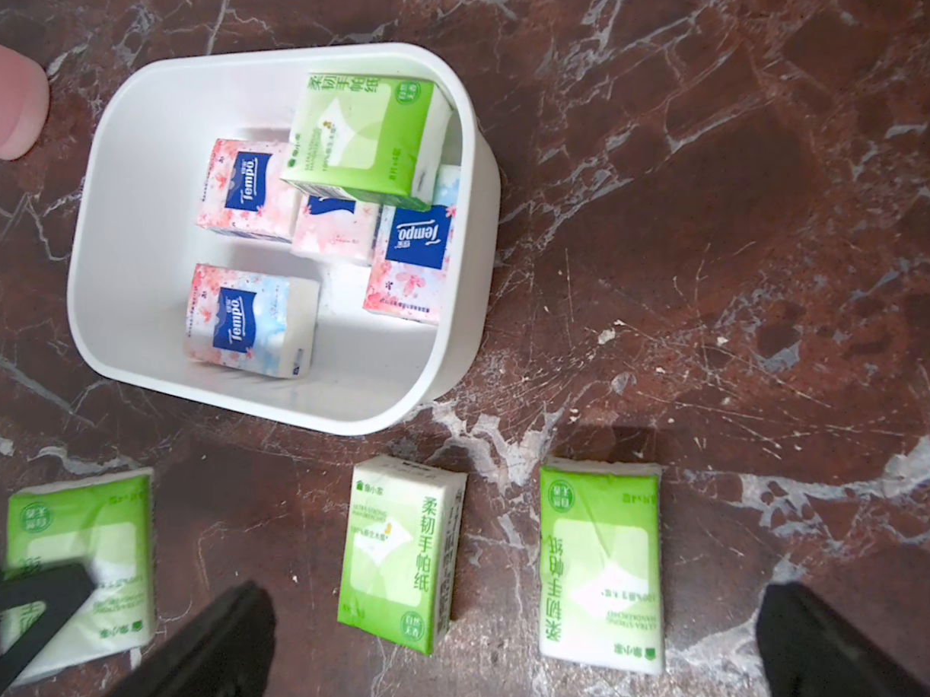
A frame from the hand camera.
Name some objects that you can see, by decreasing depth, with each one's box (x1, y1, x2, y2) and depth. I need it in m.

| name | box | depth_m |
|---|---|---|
| white plastic bin | [67, 43, 500, 435] | 0.317 |
| pink tissue pack | [197, 139, 303, 243] | 0.297 |
| pink tissue pack | [185, 264, 320, 379] | 0.285 |
| pink tissue pack | [292, 196, 381, 266] | 0.270 |
| pink tissue pack | [364, 165, 460, 325] | 0.255 |
| green tissue pack | [338, 456, 467, 654] | 0.244 |
| green tissue pack | [279, 74, 451, 212] | 0.236 |
| green tissue pack | [540, 459, 664, 673] | 0.212 |

